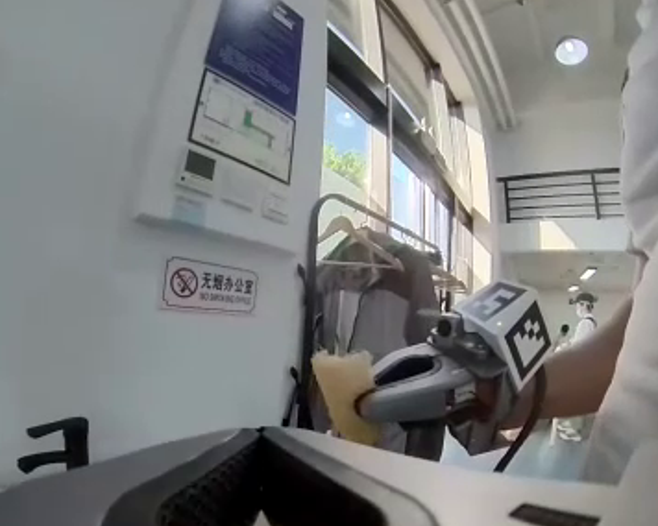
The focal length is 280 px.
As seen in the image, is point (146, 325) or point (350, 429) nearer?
point (350, 429)

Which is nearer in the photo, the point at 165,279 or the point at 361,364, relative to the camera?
the point at 361,364

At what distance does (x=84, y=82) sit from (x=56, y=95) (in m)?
0.064

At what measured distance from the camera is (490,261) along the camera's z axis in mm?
3679

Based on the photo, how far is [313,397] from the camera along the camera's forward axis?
77.9cm

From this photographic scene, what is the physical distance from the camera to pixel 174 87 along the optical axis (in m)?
0.498

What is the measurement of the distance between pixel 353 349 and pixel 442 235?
236.7 cm

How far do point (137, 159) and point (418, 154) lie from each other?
2359 mm

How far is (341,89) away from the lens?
1.663 m

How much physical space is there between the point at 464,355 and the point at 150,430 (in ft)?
2.002

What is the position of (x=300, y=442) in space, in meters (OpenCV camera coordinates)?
(-0.008, 0.064, 0.088)

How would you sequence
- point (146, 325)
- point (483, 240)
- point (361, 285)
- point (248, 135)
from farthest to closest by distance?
point (483, 240) > point (361, 285) > point (248, 135) > point (146, 325)

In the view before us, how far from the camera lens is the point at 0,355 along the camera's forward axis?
0.790 feet

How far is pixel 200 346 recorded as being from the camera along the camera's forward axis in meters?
0.567

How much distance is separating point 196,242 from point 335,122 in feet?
4.495

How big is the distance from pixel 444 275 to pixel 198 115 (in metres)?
1.095

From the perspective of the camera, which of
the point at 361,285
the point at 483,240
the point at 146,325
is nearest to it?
the point at 146,325

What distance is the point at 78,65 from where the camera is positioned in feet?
1.162

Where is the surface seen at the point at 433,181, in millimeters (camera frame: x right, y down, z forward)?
(1018, -782, 2695)

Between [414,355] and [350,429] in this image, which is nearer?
[350,429]

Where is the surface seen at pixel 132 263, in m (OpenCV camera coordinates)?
(-0.382, -0.007, 0.455)

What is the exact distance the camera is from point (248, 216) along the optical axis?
0.638m

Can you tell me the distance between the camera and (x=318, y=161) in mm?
861
